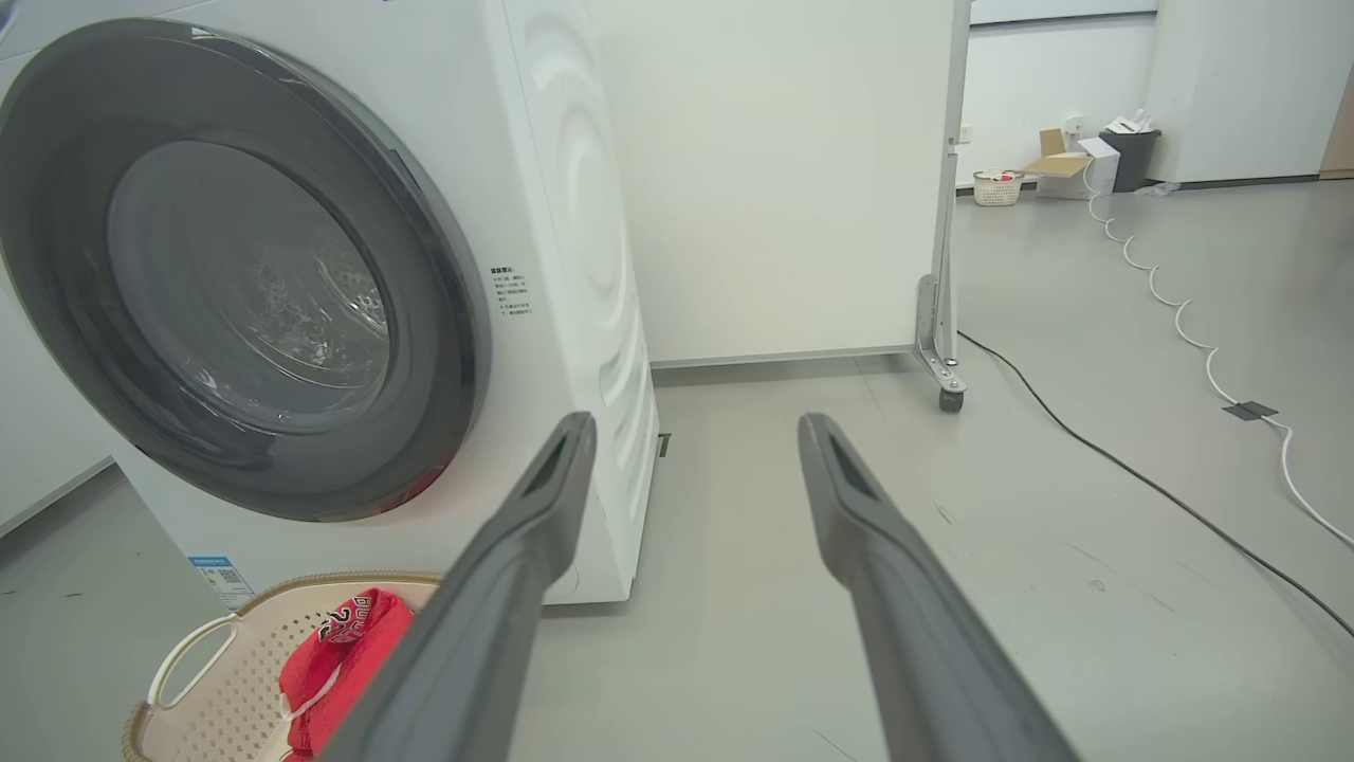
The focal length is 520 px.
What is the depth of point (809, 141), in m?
0.868
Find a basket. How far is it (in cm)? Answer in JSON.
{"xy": [218, 723], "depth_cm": 51.7}
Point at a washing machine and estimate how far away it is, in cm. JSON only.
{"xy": [317, 250], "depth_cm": 46.8}
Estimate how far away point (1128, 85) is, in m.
2.513
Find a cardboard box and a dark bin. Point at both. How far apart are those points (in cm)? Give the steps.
Cardboard box: at (1069, 170), depth ≈ 246.5 cm
Dark bin: at (1135, 144), depth ≈ 242.0 cm
Offset in the image plane ≈ 33.7 cm
Depth offset = 246.5 - 242.0 = 4.5 cm
Distance = √(offset in the image plane² + depth offset²) = √(33.7² + 4.5²) = 34.0 cm
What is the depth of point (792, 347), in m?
1.088
